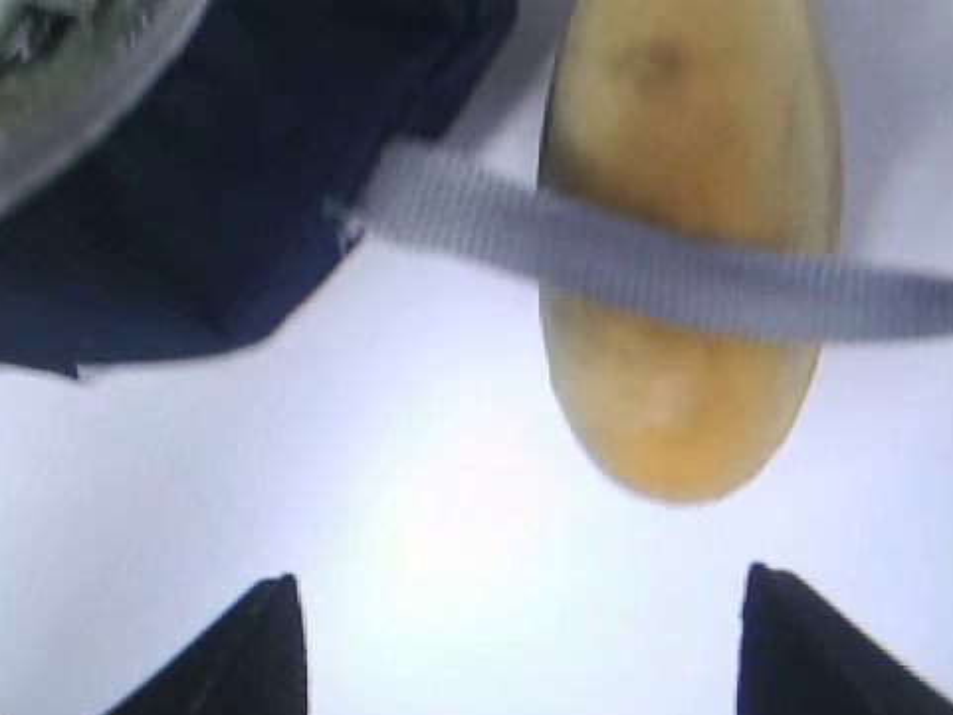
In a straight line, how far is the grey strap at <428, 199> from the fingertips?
0.076 m
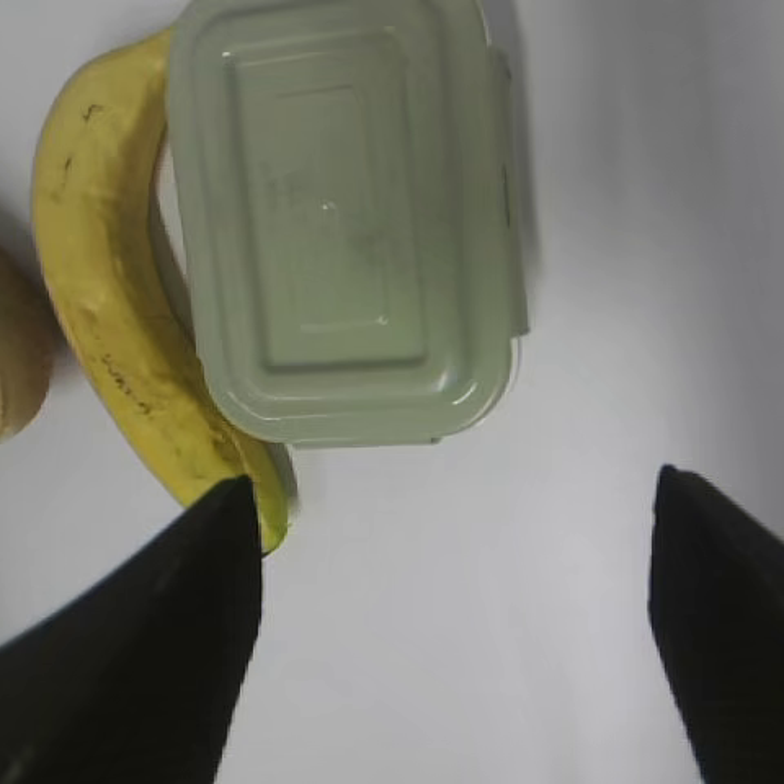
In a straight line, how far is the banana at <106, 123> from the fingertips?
0.234 m
